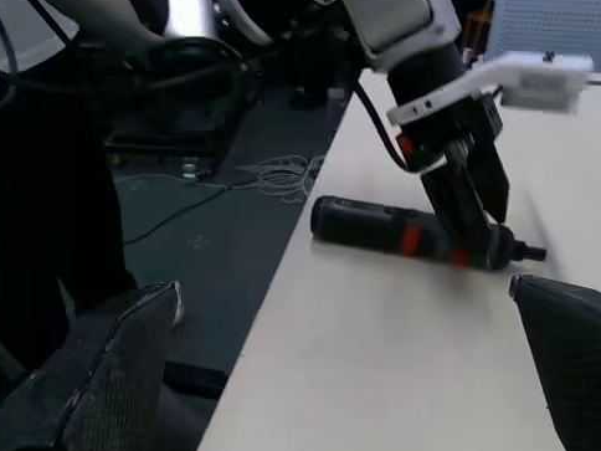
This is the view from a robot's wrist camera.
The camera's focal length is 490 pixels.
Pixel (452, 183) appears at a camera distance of 32.1 centimeters.
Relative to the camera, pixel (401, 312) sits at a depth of 32.2 centimeters.
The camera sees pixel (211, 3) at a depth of 32.4 centimeters.
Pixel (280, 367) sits 28.6 centimeters from the camera.
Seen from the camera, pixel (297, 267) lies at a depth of 36.1 centimeters.
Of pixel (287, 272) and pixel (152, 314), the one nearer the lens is pixel (152, 314).
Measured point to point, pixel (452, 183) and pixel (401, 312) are 9.1 centimeters apart.
